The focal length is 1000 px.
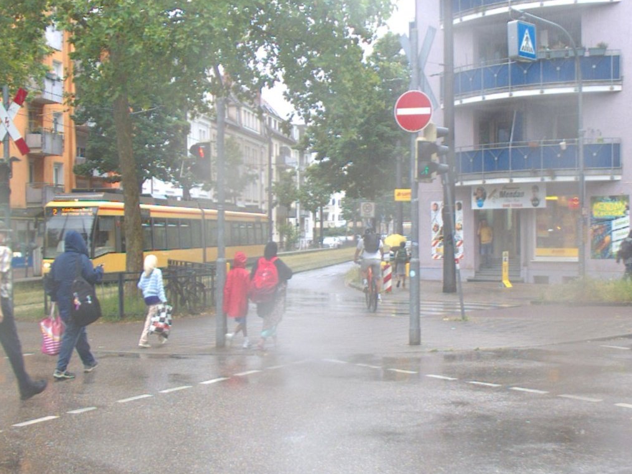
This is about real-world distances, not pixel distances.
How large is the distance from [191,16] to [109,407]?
386 inches

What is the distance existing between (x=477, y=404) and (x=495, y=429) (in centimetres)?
124

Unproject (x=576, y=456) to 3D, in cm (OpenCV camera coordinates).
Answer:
(193, 155, 735)

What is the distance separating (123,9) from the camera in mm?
17168

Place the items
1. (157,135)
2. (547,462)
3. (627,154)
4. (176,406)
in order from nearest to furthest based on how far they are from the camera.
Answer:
1. (547,462)
2. (176,406)
3. (627,154)
4. (157,135)

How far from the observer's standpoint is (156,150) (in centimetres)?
5380

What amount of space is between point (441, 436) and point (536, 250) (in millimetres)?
27219

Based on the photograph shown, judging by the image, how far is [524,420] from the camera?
815cm

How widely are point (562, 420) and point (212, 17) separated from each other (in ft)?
37.0

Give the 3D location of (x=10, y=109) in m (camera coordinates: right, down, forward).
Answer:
(-5.84, -2.32, 19.58)

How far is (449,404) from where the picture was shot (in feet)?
30.9

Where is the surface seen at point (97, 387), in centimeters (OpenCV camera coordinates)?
(-238, 156, 1105)

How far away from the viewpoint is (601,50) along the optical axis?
105 feet

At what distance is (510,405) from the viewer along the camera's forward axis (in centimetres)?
930

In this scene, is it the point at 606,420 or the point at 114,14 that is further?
the point at 114,14

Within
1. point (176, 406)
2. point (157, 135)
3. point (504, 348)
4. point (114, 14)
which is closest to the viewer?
point (176, 406)

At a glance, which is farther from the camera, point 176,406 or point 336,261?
point 336,261

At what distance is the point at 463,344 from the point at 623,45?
801 inches

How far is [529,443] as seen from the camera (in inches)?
298

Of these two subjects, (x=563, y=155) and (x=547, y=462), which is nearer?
(x=547, y=462)

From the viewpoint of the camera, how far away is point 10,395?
10.1 m

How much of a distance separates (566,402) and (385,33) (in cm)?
731

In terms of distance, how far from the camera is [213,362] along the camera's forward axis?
13304 mm
